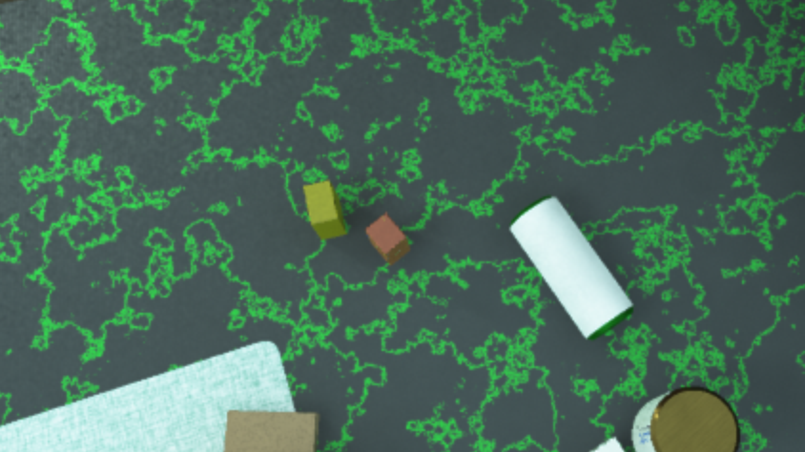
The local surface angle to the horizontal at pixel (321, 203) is 1°.
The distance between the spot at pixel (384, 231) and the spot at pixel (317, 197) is 0.069 m.
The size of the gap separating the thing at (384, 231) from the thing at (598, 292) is 0.097 m.
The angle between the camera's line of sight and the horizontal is 76°.
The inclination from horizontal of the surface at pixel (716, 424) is 0°.
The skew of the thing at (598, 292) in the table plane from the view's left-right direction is 57°.
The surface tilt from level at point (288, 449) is 0°.
